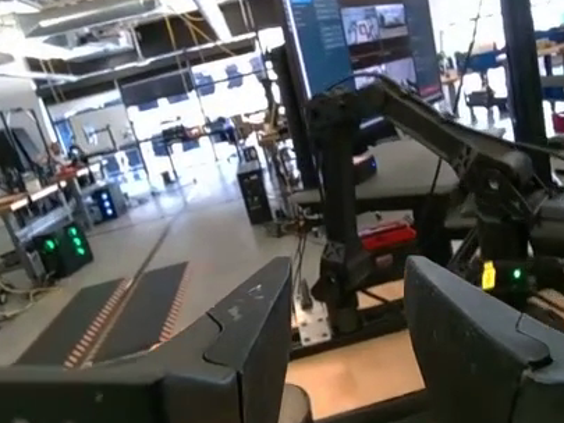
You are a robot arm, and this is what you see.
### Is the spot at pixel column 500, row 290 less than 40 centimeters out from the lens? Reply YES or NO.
NO

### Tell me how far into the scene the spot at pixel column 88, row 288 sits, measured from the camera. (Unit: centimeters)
Around 412.2 centimeters.

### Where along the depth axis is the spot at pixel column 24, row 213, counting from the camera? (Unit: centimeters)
The depth is 498.0 centimeters.

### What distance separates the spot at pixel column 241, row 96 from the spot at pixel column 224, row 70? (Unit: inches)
16.2 inches

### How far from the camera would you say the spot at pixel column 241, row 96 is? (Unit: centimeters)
Roughly 599.1 centimeters.

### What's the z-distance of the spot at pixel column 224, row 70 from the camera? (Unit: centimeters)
About 597.9 centimeters from the camera.

